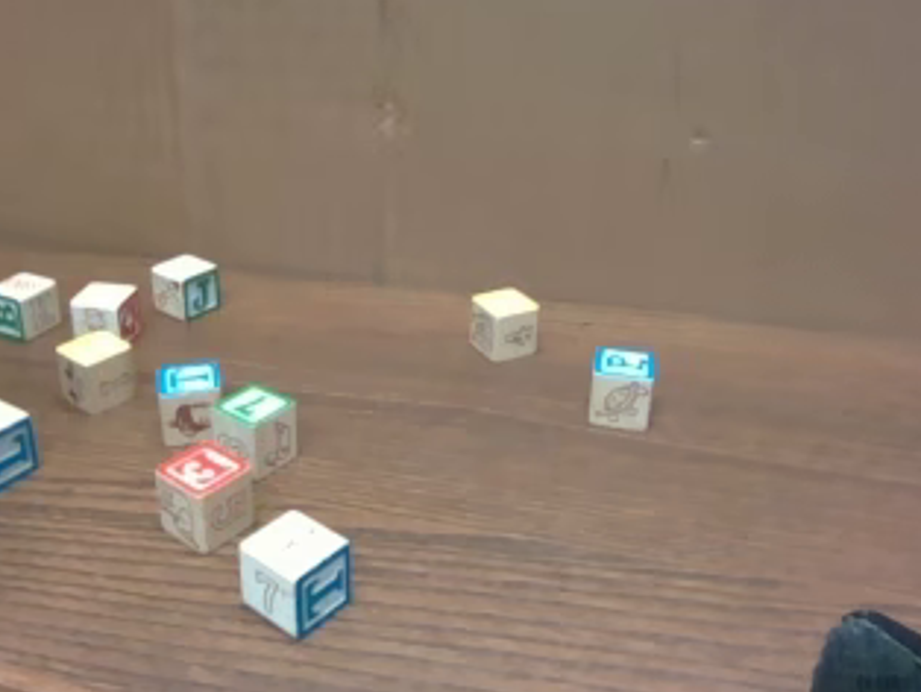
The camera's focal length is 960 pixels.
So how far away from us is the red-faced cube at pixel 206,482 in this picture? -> Approximately 396 mm.
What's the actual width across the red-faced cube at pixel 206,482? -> Approximately 38 mm.
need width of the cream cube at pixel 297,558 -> Approximately 46 mm.
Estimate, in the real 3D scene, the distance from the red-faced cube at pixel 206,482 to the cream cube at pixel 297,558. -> Approximately 64 mm.
